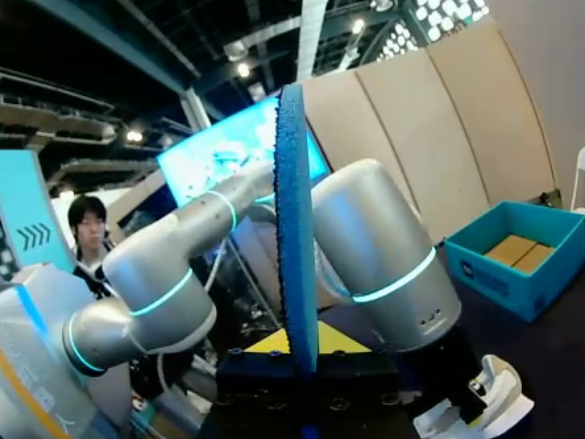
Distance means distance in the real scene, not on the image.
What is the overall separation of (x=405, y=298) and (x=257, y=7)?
501.3cm

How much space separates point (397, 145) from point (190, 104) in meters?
4.310

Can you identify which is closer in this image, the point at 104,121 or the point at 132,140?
the point at 104,121

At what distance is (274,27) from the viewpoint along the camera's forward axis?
13.789ft

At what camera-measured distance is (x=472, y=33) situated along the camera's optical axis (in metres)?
1.739

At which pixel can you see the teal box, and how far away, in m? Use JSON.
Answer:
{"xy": [521, 251], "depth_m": 0.664}

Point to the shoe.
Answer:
(501,415)

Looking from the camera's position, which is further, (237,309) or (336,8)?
(336,8)

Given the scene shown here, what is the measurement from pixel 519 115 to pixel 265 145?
233.3cm

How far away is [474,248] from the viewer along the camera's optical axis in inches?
30.58

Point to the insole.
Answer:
(293,240)

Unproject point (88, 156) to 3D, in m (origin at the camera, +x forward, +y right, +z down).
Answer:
(4.806, -4.513, -1.387)

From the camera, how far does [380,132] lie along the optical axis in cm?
218.2

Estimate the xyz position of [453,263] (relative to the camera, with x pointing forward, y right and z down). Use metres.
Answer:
(0.750, 0.499, 0.135)

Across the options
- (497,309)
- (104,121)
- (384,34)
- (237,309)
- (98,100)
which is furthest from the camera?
(384,34)

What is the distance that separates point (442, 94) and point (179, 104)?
4892 millimetres

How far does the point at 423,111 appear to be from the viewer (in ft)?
7.098

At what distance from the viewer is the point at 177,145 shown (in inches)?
69.61

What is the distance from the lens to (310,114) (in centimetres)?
193.6

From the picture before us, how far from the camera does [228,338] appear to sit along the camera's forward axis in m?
2.385
